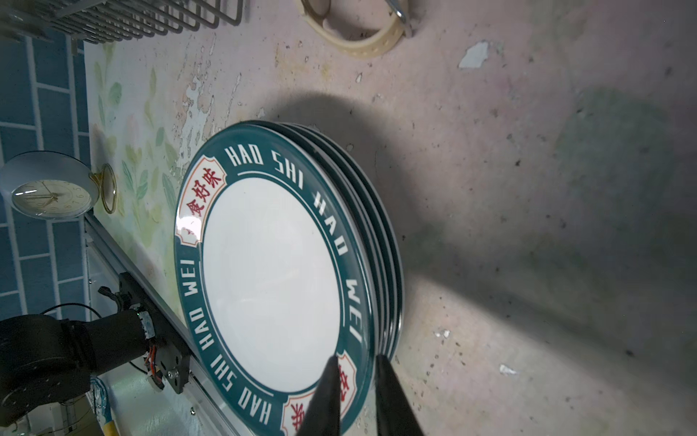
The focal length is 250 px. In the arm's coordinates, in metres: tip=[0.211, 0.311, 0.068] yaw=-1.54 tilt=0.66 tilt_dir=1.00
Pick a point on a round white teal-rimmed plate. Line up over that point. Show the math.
Round white teal-rimmed plate: pixel (274, 276)
Going straight down, the gripper lands at: (374, 343)
Error right in the image ~ -0.086 m
Error up in the image ~ 0.010 m
Image right, in the arm's axes = (cos(yaw), sin(yaw)) = (cos(-1.54), sin(-1.54)) = (0.031, -1.000)
Image up, in the arm's axes = (-sin(yaw), cos(yaw)) = (1.000, 0.031)
Move = error right * image right + error up * image up = -0.086 * (0.031, -1.000) + 0.010 * (1.000, 0.031) = (0.007, 0.086) m
Goal = tip + move = (0.211, 0.311) + (0.007, 0.086) = (0.218, 0.397) m
Length of the move = sqrt(0.007**2 + 0.086**2) = 0.086 m
Already lined up (within 0.02 m)? 0.086 >= 0.02, so no
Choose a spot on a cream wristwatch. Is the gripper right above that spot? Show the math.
Cream wristwatch: pixel (371, 47)
Going straight down, the gripper lands at: (374, 343)
Error right in the image ~ -0.015 m
Error up in the image ~ 0.131 m
Image right, in the arm's axes = (cos(yaw), sin(yaw)) = (cos(-1.54), sin(-1.54)) = (0.031, -1.000)
Image up, in the arm's axes = (-sin(yaw), cos(yaw)) = (1.000, 0.031)
Move = error right * image right + error up * image up = -0.015 * (0.031, -1.000) + 0.131 * (1.000, 0.031) = (0.131, 0.019) m
Goal = tip + move = (0.211, 0.311) + (0.131, 0.019) = (0.342, 0.330) m
Length of the move = sqrt(0.131**2 + 0.019**2) = 0.132 m
Lined up (within 0.02 m)? 0.132 >= 0.02, so no
